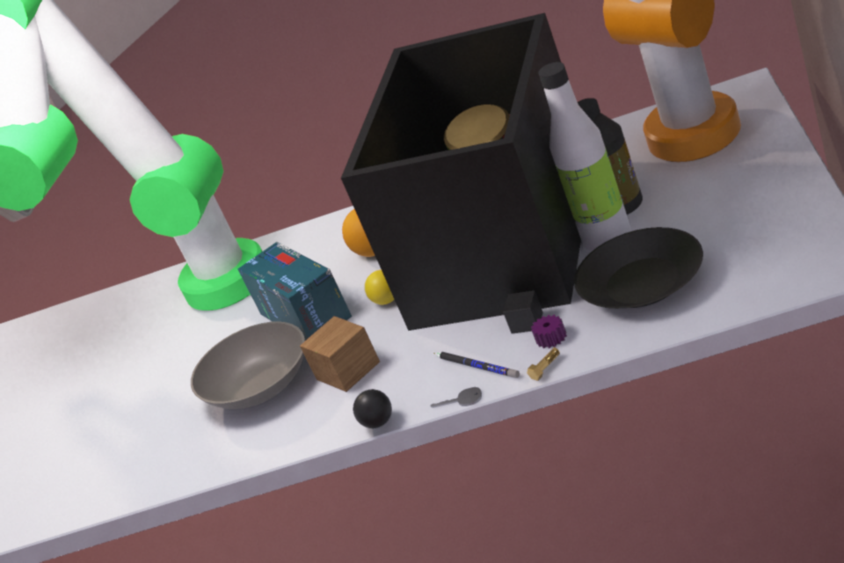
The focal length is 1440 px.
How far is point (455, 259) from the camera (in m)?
1.618
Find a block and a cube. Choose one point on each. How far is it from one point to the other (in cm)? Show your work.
Block: at (340, 354), depth ≈ 162.0 cm
Cube: at (522, 311), depth ≈ 159.5 cm
Offset across the image ≈ 20.9 cm
Depth offset = 162.0 − 159.5 = 2.5 cm
Straight-line distance = √(offset across the image² + depth offset²) = √(20.9² + 2.5²) = 21.0 cm
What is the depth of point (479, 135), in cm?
173.1
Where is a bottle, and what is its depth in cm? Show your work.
Location: (582, 163)
Edges: (549, 63), (608, 239)
Size in the image = √((608 − 549)² + (239 − 63)²) = 186 px
Real size ≈ 22.4 cm
Depth = focal length × real size ÷ size in the image = 1440 × 22.4 ÷ 186 = 173.4 cm
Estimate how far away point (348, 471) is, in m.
2.652
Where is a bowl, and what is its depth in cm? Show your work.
Location: (249, 366)
Edges: (194, 394), (303, 340)
Size in the image = √((303 − 194)² + (394 − 340)²) = 122 px
Real size ≈ 14.2 cm
Depth = focal length × real size ÷ size in the image = 1440 × 14.2 ÷ 122 = 167.6 cm
